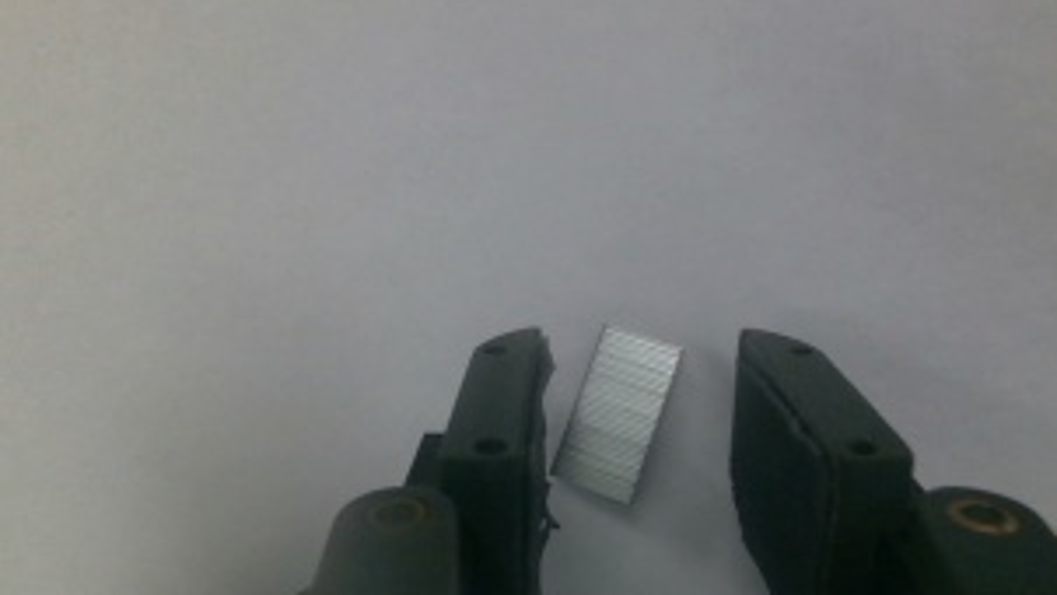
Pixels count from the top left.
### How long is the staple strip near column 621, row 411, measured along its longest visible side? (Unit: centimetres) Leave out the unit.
2.4

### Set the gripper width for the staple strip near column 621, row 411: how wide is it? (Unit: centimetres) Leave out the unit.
1.3

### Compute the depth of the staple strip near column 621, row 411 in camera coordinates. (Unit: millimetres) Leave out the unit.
111

